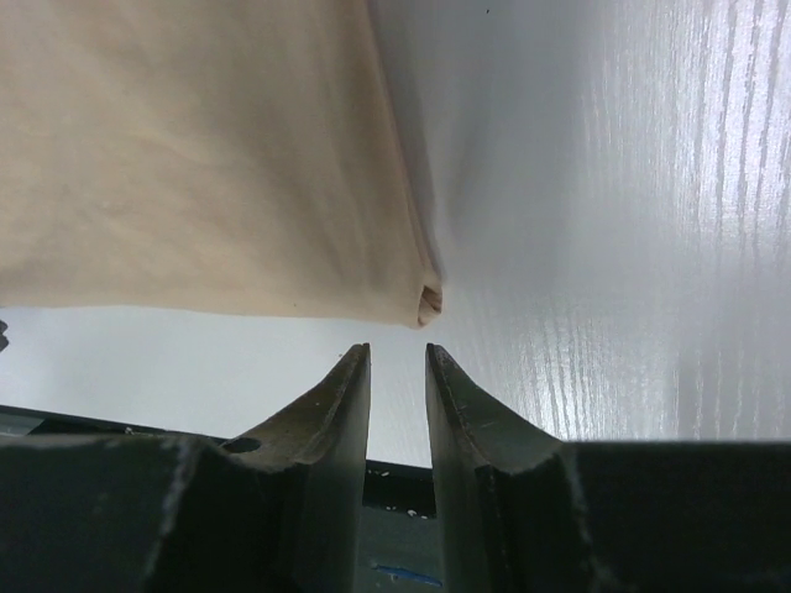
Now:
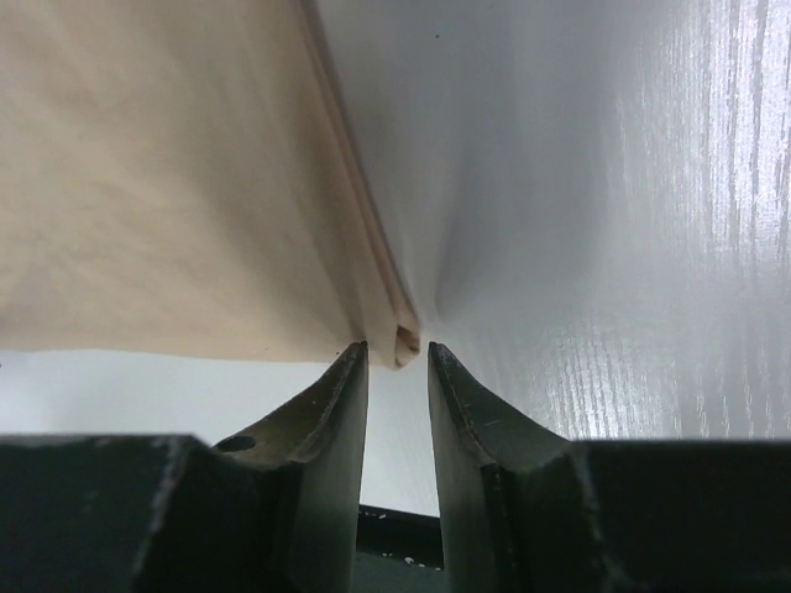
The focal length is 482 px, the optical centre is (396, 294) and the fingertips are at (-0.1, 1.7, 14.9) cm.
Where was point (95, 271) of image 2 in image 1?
[126, 226]
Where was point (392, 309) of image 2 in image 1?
[422, 269]
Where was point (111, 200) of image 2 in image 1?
[151, 156]
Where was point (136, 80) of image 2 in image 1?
[192, 37]
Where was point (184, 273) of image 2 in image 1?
[220, 230]
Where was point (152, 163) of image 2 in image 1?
[199, 120]
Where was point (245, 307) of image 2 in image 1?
[278, 264]
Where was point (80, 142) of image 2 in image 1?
[125, 97]
